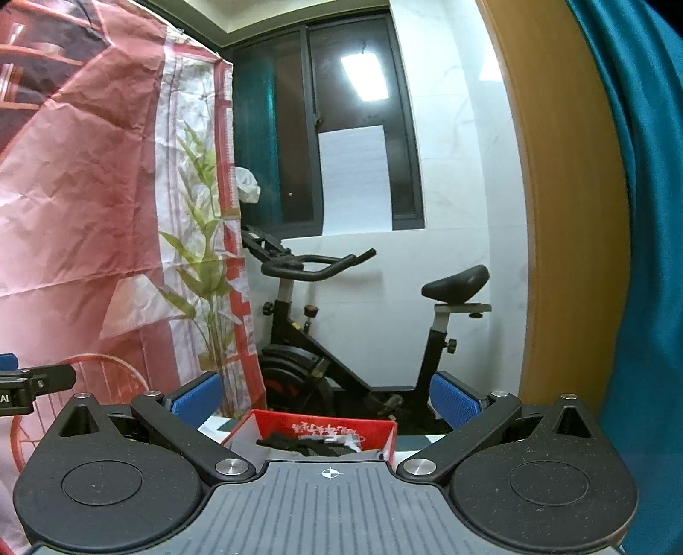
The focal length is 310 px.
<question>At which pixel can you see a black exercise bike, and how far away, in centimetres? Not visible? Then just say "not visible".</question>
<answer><328, 360>, 119.4 cm</answer>
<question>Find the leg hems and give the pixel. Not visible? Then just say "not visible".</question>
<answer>not visible</answer>
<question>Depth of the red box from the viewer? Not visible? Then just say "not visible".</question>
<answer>about 60.5 cm</answer>
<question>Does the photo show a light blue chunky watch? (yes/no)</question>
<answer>no</answer>
